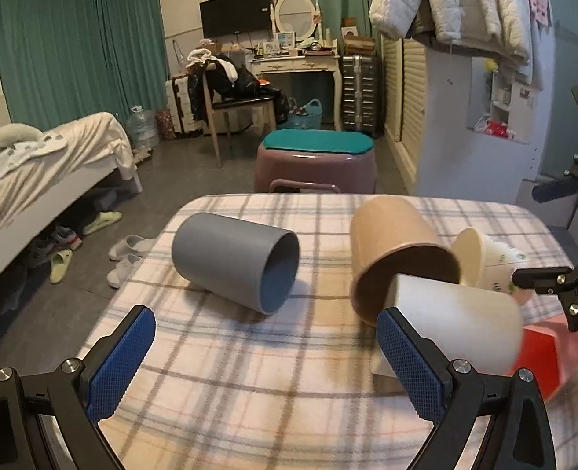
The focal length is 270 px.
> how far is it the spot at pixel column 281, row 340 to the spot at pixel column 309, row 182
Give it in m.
They're about 0.52 m apart.
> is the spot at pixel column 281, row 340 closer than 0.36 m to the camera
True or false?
true
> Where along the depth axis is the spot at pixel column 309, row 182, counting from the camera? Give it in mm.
That's 678 mm.
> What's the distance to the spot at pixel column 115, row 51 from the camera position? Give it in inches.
Depth: 92 in.
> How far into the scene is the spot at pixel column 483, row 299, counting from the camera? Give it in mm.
The camera is 140 mm from the spot at pixel column 483, row 299.
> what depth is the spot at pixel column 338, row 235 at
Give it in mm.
Roughly 312 mm.
